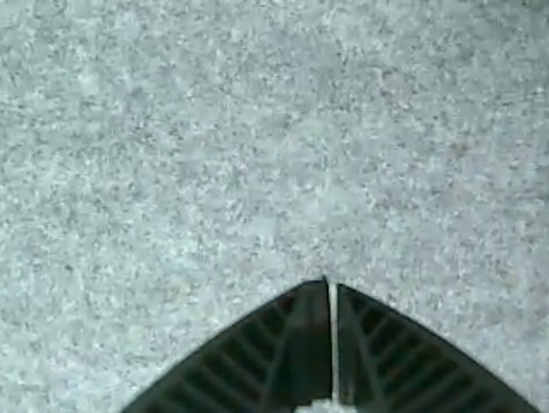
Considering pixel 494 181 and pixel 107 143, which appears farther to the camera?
pixel 107 143

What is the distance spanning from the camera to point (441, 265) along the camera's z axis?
8.95 inches

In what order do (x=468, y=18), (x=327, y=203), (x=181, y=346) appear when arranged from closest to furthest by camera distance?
1. (x=468, y=18)
2. (x=327, y=203)
3. (x=181, y=346)

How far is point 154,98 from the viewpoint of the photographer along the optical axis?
9.17 inches

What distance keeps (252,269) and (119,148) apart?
0.054 m

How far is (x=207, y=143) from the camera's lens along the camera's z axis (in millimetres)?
233

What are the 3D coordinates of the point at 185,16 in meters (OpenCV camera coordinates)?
(-0.025, -0.054, 0.224)

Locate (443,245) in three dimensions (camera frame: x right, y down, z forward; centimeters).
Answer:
(5.0, 1.2, 22.5)

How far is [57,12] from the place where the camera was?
9.14 inches

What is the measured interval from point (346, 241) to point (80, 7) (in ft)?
0.336

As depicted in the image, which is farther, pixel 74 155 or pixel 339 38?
pixel 74 155

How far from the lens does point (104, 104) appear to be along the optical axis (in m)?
0.237

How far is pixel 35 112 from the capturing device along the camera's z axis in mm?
243

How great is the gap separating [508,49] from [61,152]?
0.136 m

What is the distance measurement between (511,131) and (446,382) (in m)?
0.127

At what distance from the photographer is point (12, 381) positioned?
10.68 inches

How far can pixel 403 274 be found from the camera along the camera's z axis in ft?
0.757

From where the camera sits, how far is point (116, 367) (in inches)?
10.29

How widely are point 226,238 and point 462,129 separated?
78 millimetres

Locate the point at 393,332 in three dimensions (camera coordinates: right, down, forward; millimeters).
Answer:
(18, 19, 115)

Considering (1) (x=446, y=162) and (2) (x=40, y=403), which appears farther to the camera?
(2) (x=40, y=403)

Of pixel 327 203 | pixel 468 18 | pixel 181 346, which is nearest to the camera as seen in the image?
pixel 468 18
